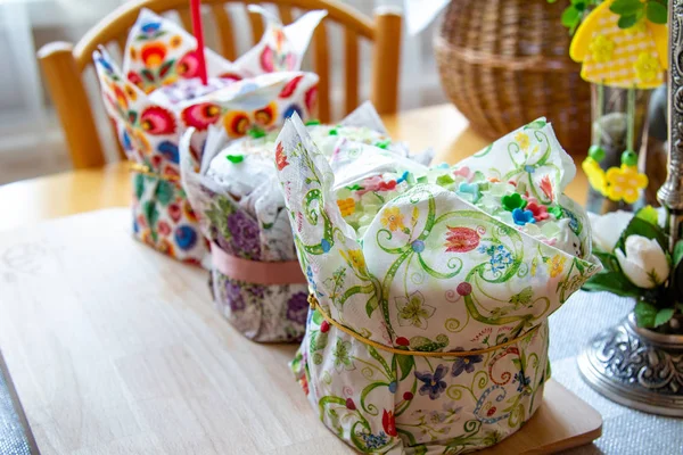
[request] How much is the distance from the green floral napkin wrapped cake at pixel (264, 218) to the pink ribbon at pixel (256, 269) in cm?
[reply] ~4.8 cm
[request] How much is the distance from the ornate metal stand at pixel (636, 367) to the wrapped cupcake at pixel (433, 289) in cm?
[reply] ~18.5 cm
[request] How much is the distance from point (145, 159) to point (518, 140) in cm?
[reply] ~29.3 cm
